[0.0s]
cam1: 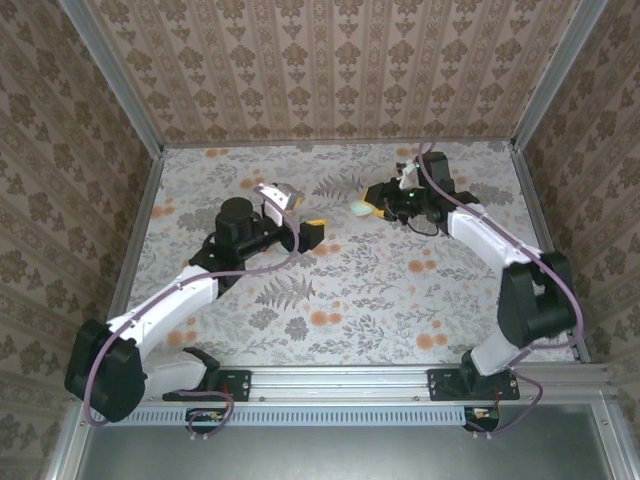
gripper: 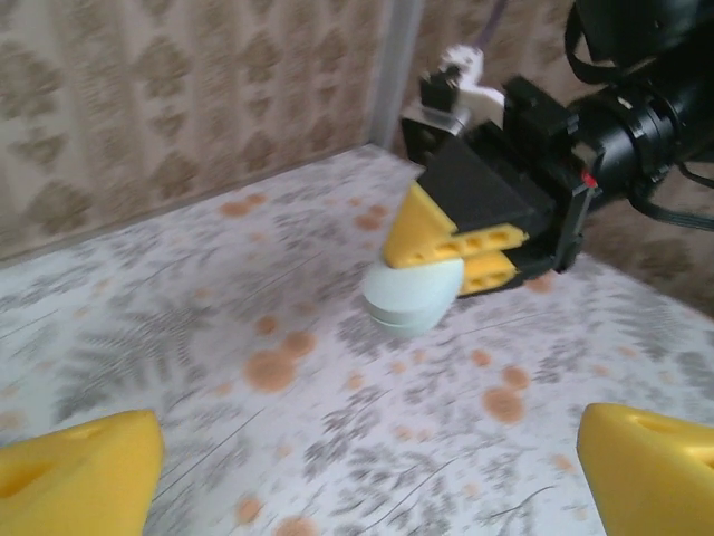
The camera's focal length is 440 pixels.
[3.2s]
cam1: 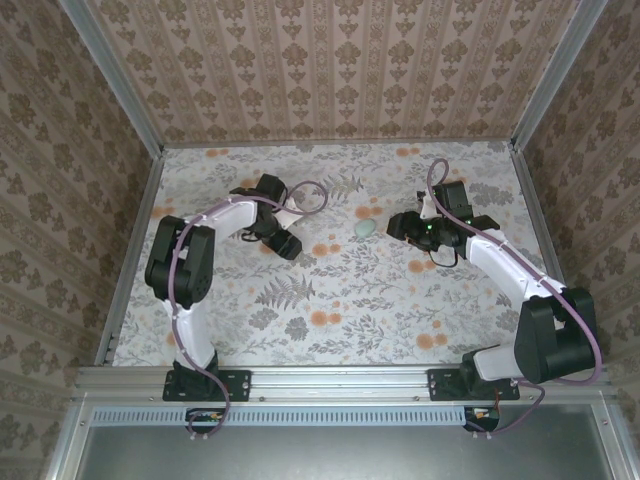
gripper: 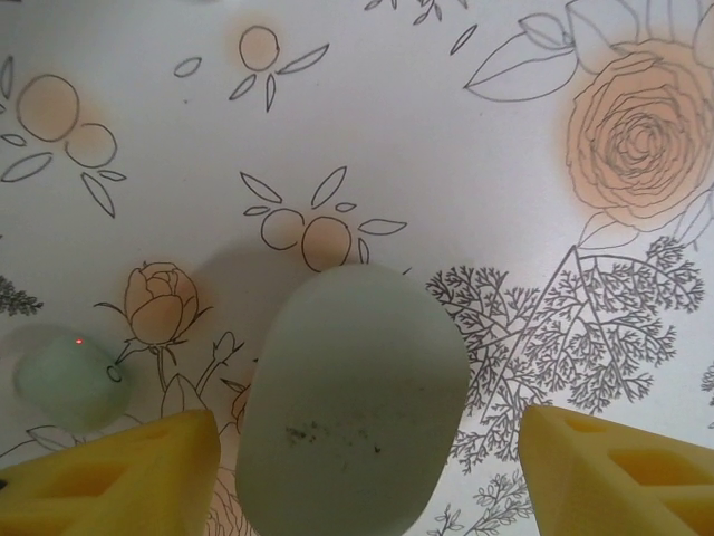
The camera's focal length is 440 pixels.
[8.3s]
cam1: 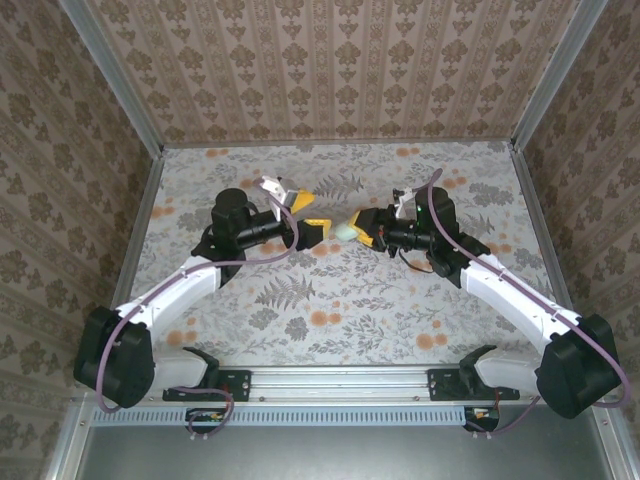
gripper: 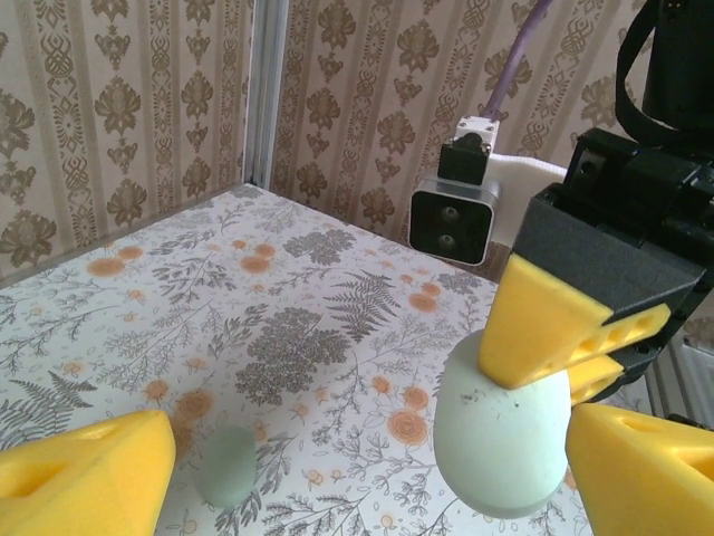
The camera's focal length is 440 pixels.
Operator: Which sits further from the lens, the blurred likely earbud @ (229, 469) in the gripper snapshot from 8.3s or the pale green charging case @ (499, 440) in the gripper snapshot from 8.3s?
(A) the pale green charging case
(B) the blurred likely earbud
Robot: (B) the blurred likely earbud
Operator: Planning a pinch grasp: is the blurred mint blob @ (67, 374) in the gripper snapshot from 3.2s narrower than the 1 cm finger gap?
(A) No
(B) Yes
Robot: (A) No
